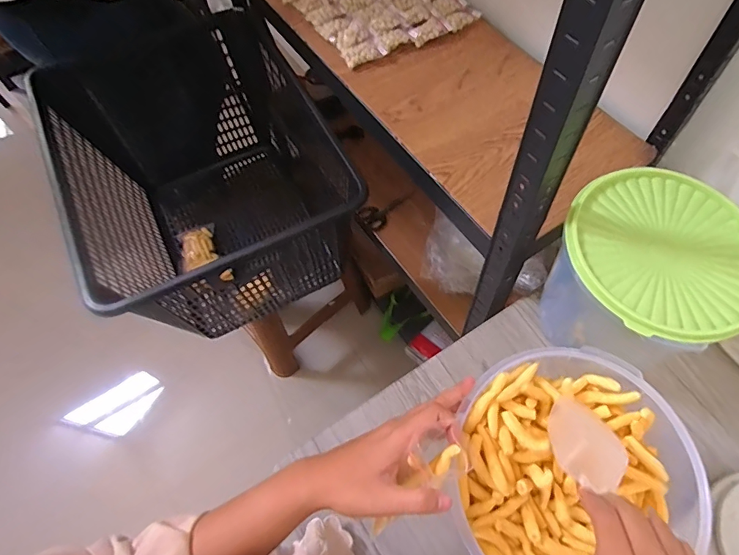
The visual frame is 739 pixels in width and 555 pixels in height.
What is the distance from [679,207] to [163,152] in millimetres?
1293

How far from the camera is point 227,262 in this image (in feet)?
2.212

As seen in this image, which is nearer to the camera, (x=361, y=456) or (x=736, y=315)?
(x=361, y=456)

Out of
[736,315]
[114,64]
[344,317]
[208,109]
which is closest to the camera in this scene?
[736,315]

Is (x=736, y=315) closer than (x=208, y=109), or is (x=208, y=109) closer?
(x=736, y=315)

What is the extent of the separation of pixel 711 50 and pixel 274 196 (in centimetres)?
106.3

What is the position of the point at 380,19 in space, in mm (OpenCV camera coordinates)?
(23, -455, 797)

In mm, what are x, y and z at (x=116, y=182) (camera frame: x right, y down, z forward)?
(-532, -201, 1020)

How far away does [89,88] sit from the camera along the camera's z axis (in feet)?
3.482

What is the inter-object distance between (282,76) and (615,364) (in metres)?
1.047

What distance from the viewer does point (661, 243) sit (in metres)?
0.463

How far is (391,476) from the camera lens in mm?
336

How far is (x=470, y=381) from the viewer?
0.390m

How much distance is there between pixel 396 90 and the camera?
2.373ft

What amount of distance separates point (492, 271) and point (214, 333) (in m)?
0.578

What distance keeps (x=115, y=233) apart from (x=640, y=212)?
851mm

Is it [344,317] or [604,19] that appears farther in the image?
[344,317]

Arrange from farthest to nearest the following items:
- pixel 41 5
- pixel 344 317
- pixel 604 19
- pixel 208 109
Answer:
pixel 344 317
pixel 208 109
pixel 41 5
pixel 604 19

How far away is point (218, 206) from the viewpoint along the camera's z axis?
125.5 cm

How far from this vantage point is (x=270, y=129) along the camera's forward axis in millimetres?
1200

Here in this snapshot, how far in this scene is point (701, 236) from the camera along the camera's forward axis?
46.2cm

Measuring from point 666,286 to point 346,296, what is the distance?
3.411ft

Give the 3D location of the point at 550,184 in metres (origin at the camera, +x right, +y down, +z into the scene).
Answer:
(0.186, -0.095, 0.443)
